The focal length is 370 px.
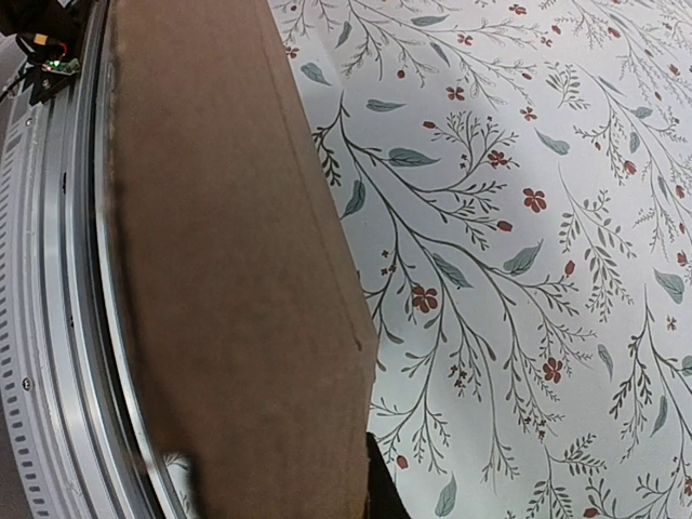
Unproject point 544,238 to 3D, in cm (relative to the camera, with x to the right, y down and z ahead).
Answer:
(12.0, -1.1, 20.4)

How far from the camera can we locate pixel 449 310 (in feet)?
0.651

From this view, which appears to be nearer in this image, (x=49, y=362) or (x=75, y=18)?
(x=49, y=362)

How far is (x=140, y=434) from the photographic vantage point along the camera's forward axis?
19.4 centimetres

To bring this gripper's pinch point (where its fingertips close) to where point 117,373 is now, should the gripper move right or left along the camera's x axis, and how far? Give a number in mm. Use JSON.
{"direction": "left", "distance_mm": 157}

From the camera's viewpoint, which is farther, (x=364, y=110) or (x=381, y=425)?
(x=364, y=110)

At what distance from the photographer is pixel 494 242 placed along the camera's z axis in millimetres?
206

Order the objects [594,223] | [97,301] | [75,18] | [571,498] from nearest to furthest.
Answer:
[571,498]
[594,223]
[97,301]
[75,18]

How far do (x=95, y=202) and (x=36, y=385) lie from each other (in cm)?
15.6

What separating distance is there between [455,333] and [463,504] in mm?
100

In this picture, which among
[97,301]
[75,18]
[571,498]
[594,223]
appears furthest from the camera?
[75,18]

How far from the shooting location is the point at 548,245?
20.2 centimetres

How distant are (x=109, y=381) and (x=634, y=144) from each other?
1.377 ft

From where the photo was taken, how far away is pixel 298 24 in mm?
269

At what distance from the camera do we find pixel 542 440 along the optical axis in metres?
0.173

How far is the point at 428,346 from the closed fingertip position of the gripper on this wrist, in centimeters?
11.0

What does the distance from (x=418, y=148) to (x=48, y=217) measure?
30.6 centimetres

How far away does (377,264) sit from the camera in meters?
0.209

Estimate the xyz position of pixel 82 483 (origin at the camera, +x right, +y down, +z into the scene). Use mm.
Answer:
(-192, 164, 184)

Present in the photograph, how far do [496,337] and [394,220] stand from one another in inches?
3.56

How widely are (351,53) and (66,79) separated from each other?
0.307 metres

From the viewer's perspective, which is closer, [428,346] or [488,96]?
[428,346]

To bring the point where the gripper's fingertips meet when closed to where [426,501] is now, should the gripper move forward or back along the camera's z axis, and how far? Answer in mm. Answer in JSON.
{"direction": "back", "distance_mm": 34}

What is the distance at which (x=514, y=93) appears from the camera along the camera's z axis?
233 millimetres

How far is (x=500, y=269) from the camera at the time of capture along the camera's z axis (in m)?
0.202

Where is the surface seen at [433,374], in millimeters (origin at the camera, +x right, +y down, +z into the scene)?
(47, 64, 190)

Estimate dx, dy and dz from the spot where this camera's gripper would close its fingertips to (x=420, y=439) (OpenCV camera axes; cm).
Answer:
(3.8, 4.6, 8.8)
